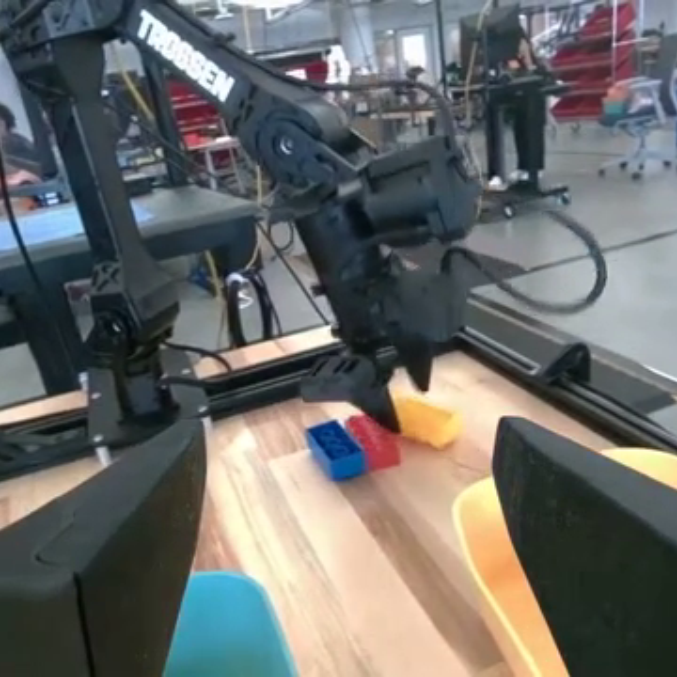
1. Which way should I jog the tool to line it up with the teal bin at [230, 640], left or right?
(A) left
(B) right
A
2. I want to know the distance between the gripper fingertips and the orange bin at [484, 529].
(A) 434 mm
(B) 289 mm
B
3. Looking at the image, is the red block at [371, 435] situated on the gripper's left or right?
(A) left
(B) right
B
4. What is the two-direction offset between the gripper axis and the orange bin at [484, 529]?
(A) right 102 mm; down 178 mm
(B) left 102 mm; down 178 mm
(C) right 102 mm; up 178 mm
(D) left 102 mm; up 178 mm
A
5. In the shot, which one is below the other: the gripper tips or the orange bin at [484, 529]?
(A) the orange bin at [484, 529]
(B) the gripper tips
A
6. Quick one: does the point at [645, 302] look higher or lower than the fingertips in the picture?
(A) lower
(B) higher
B
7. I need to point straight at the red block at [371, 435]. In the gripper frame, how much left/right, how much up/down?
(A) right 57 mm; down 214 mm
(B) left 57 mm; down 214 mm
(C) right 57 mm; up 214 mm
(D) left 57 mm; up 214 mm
A
